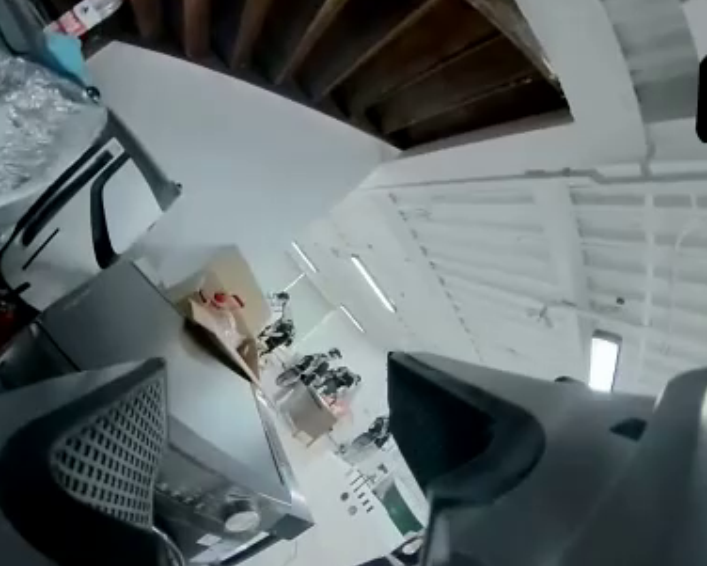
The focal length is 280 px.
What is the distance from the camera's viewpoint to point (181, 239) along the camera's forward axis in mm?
1460

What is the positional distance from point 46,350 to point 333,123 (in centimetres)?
184.0

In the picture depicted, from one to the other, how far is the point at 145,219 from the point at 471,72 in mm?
1576

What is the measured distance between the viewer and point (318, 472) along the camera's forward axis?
3445mm

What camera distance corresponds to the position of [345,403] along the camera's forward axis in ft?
19.122

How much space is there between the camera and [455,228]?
246.5cm

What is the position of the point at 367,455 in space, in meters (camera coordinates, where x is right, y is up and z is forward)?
(0.360, -3.254, 5.240)

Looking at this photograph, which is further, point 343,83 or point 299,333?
point 299,333

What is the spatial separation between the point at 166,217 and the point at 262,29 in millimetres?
1176

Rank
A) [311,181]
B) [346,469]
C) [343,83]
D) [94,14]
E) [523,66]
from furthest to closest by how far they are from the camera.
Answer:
1. [346,469]
2. [311,181]
3. [343,83]
4. [523,66]
5. [94,14]

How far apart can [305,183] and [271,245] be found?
1.524 feet

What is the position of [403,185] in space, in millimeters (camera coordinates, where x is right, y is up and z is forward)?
(395, 722, 2083)

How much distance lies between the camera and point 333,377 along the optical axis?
5.712 meters

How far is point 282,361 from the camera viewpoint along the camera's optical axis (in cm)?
567.3

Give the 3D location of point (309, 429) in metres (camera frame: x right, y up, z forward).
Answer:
(-0.689, -2.626, 4.934)

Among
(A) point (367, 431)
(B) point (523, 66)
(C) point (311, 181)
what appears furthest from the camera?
(A) point (367, 431)

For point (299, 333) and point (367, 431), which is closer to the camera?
point (367, 431)

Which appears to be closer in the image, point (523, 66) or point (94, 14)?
point (94, 14)

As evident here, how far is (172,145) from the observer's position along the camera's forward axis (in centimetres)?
125.9

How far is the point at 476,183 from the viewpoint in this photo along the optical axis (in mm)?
1572

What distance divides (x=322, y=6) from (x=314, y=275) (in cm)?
545.4

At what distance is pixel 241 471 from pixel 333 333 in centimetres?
599.4

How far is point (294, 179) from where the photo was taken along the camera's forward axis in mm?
1680
